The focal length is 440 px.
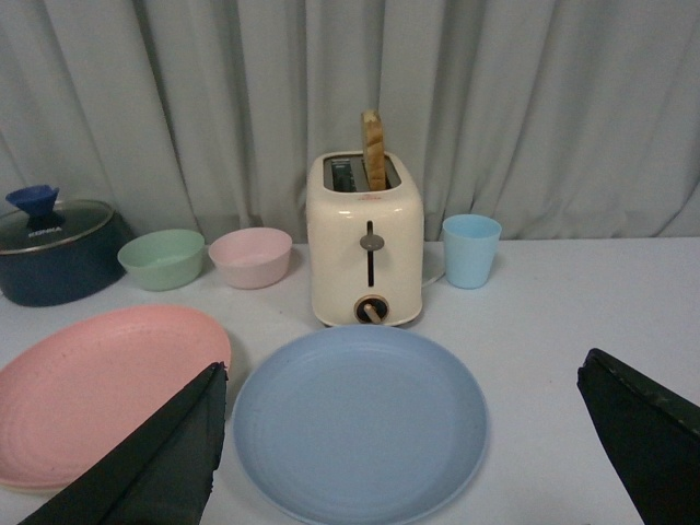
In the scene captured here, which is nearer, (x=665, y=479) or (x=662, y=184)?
(x=665, y=479)

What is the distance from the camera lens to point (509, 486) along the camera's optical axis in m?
0.35

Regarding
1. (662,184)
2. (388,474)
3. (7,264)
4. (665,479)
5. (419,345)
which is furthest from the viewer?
(662,184)

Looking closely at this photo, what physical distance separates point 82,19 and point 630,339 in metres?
0.76

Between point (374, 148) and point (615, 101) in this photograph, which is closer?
point (374, 148)

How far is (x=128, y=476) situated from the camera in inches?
2.76

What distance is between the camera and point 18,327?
1.846 ft

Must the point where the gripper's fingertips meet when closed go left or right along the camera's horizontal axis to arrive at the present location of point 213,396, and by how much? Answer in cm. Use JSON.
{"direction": "left", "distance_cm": 3.8}

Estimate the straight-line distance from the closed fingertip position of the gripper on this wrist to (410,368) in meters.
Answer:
0.38

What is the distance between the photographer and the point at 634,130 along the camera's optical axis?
0.61 meters

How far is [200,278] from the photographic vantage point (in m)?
0.65

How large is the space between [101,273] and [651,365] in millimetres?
711

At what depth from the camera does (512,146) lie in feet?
2.02

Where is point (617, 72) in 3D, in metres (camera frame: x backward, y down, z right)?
(-0.567, -0.257, 0.351)

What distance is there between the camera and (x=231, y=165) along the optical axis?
2.098 feet

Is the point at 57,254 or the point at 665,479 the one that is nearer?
the point at 665,479

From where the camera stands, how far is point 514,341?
512 mm

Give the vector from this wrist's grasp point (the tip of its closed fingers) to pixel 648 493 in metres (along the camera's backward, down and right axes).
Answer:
(0.023, 0.018, 0.046)

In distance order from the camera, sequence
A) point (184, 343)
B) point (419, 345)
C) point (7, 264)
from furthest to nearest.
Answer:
point (7, 264) → point (184, 343) → point (419, 345)

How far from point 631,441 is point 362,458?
0.33 metres

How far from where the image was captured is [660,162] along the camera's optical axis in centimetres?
64.2

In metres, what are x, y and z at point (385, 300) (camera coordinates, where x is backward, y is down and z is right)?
(-0.495, 0.037, 0.040)

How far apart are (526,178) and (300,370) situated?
0.45 metres

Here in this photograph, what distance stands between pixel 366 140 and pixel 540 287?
1.057 feet

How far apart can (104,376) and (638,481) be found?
1.666 ft

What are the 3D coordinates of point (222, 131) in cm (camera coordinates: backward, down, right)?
(-60.8, -19.1, -17.9)

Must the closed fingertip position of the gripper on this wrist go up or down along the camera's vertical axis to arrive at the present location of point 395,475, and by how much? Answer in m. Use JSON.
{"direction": "down", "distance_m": 0.150}
